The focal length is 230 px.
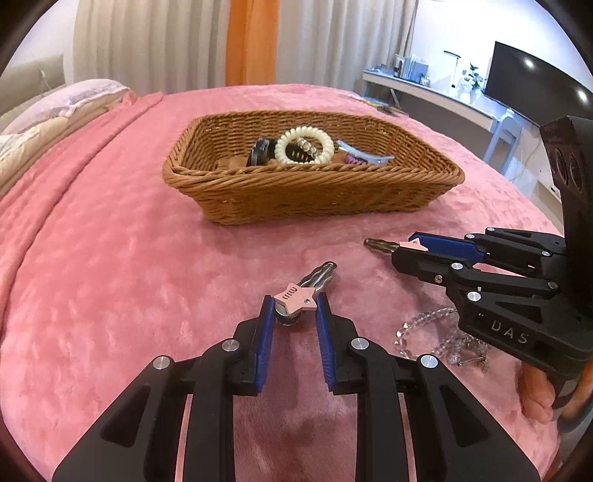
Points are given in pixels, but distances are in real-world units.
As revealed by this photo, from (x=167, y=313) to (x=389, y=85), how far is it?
2.062 metres

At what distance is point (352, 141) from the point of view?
0.303 m

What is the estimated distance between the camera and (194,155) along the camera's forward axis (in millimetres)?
186

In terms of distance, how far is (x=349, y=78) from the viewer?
5.494ft

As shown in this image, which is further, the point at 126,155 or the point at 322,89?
the point at 322,89

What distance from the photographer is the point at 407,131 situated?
263 mm

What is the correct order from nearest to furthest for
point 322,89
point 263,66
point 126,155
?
point 126,155
point 322,89
point 263,66

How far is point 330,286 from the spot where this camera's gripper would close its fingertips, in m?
0.032

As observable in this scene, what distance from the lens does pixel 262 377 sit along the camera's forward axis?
6.8 centimetres

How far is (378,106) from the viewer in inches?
30.99

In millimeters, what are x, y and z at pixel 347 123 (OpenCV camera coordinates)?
(74, -176, 291)

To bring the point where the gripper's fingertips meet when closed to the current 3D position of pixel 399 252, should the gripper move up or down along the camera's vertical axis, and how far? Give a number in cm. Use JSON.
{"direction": "up", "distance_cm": 3.0}

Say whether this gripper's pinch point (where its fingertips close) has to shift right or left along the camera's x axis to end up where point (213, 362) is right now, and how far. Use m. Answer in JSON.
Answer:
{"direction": "left", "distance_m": 0.027}

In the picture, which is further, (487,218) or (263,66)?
(263,66)

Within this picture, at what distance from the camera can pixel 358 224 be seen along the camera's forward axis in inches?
7.92

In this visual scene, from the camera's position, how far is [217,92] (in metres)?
0.818

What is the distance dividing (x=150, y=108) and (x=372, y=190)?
0.952 metres

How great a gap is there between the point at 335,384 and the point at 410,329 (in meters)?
0.094

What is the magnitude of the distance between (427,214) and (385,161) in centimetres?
7.7

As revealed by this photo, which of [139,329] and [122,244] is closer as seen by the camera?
[139,329]

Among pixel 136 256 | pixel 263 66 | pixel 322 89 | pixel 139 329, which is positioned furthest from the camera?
pixel 263 66

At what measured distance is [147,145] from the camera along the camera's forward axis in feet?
1.066

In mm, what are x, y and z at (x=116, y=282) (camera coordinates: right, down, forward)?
(-135, 28, 131)

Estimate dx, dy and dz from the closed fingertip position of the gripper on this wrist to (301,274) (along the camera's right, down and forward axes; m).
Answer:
(0.004, -0.015, 0.026)

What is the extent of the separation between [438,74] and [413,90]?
656mm

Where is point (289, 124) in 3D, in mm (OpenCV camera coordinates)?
(-9, -162, 274)

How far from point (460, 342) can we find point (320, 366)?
0.106 metres
